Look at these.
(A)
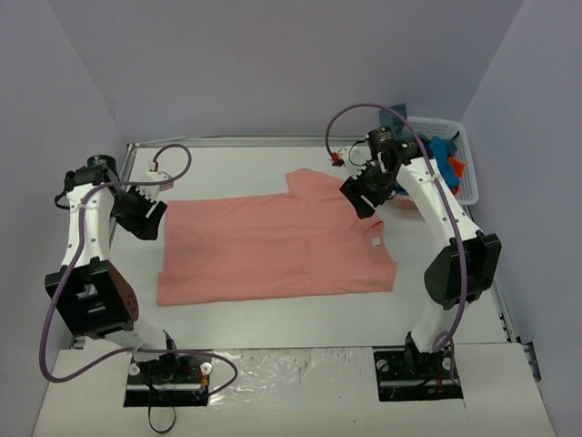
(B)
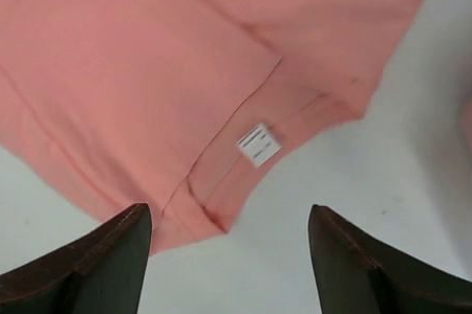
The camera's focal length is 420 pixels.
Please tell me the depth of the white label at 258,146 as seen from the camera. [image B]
31.1 cm
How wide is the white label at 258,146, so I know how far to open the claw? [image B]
2.6 cm
